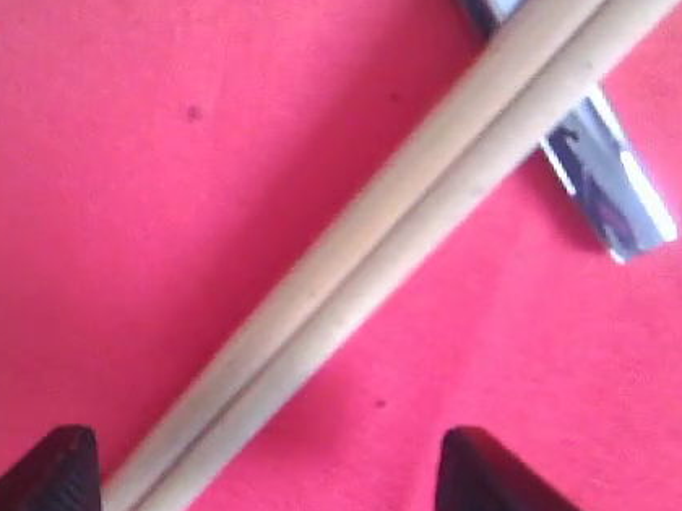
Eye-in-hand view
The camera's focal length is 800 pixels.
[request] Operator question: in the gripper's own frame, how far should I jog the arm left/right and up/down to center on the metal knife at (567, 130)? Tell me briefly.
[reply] Move 4.2cm right and 5.1cm up.
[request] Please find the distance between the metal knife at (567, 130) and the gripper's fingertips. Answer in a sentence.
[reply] The Euclidean distance from the gripper fingertips to the metal knife at (567, 130) is 6.7cm.
